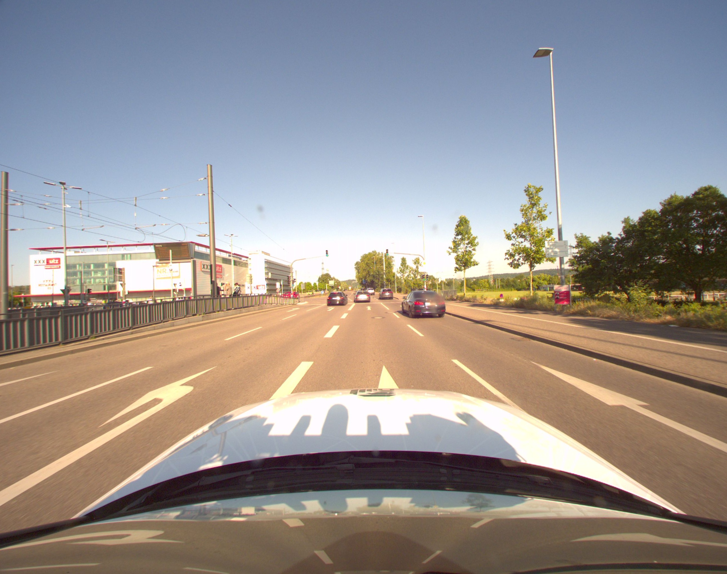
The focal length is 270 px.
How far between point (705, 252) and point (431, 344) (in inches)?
1724

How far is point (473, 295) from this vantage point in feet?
78.7

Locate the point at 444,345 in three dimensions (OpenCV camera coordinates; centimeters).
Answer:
(203, 158, 729)

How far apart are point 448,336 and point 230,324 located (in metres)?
10.2

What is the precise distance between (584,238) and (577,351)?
4693 cm

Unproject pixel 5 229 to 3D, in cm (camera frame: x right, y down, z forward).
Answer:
(-2057, -315, 1541)

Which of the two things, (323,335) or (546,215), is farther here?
(546,215)

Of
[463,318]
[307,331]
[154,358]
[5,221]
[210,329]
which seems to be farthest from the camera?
[5,221]

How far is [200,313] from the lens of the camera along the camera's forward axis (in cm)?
1347

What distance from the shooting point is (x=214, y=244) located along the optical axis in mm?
15636

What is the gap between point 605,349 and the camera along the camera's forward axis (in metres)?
5.81

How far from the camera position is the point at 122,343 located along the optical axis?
8378mm

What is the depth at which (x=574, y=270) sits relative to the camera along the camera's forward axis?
140 ft

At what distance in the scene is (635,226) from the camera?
125 feet

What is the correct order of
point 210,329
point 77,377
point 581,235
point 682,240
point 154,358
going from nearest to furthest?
point 77,377 < point 154,358 < point 210,329 < point 682,240 < point 581,235

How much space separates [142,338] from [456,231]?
87.8ft

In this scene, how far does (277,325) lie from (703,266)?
43.4m

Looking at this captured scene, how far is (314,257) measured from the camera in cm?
3480

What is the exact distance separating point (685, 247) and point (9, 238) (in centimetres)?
5974

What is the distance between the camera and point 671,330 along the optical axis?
724 cm

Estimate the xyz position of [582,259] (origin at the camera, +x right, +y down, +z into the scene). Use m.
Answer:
(33.31, -3.92, 42.42)

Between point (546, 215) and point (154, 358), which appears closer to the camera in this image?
point (154, 358)
